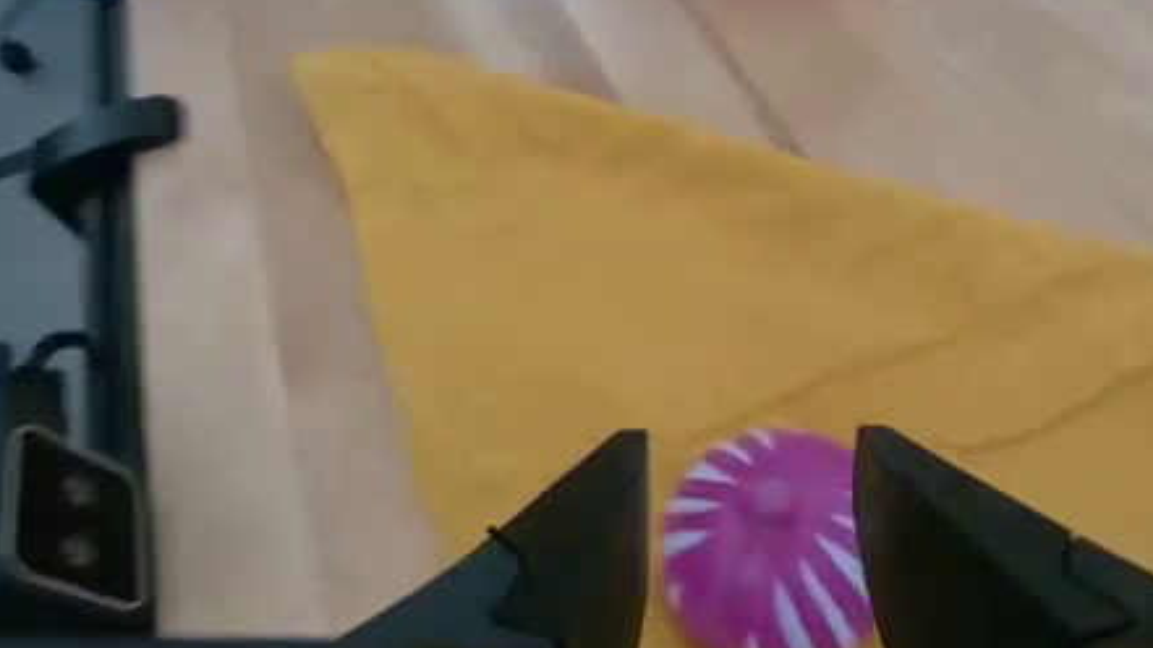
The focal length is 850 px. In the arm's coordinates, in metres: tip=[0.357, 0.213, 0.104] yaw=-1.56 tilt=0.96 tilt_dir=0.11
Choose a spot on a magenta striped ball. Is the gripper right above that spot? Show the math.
Magenta striped ball: pixel (764, 589)
Going straight down, the gripper lands at: (774, 619)
Gap right in the image ≈ -0.002 m
Gap up in the image ≈ 0.006 m
Image right, in the arm's axes = (cos(yaw), sin(yaw)) = (cos(-1.56), sin(-1.56)) = (0.011, -1.000)
Image up, in the arm's axes = (-sin(yaw), cos(yaw)) = (1.000, 0.011)
Move = gap right × image right + gap up × image up = -0.002 × (0.011, -1.000) + 0.006 × (1.000, 0.011) = (0.006, 0.002) m
New position = tip + move = (0.357, 0.213) + (0.006, 0.002) = (0.363, 0.215) m
Length of the move = √(0.006² + 0.002²) = 0.006 m
Lined up (within 0.02 m)? 0.006 < 0.02, so yes
